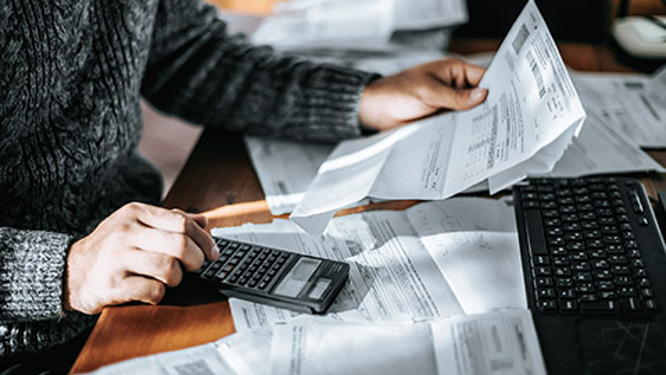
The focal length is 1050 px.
[request] Depth estimate for the calculator @ 274,277, please. Answer in m.
[reply] 0.957 m.
